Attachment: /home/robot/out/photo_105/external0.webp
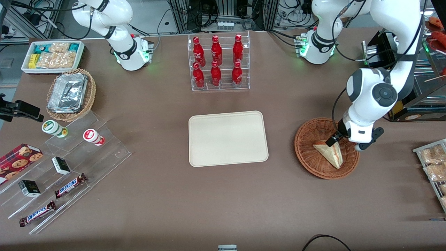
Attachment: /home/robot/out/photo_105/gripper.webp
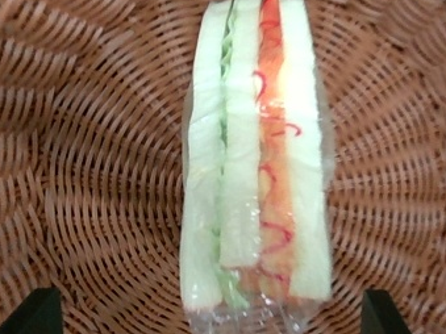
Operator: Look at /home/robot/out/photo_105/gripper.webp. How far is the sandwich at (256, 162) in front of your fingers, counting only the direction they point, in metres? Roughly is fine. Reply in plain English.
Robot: I'd say 0.02 m.
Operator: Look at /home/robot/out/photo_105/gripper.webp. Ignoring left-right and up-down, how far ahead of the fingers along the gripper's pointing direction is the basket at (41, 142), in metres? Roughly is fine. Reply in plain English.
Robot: About 0.11 m, forward only.
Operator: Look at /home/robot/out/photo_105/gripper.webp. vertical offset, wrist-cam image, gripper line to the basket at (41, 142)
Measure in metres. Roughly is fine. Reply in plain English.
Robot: Offset is 0.03 m up.
